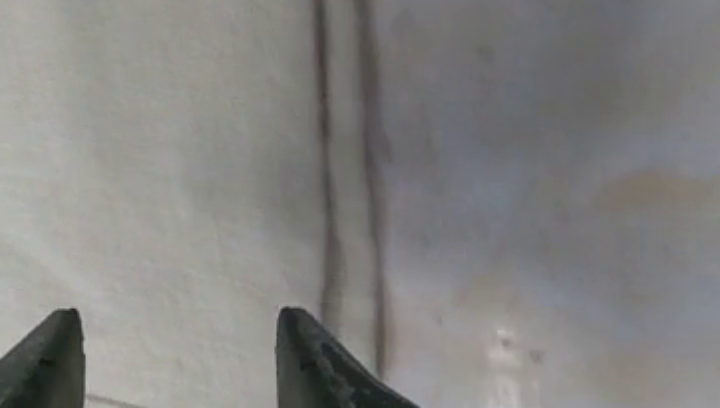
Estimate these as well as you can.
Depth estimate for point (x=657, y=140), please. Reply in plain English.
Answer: Maybe 0.137 m.
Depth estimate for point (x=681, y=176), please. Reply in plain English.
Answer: Maybe 0.139 m.
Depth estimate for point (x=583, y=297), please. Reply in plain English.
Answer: Maybe 0.156 m.
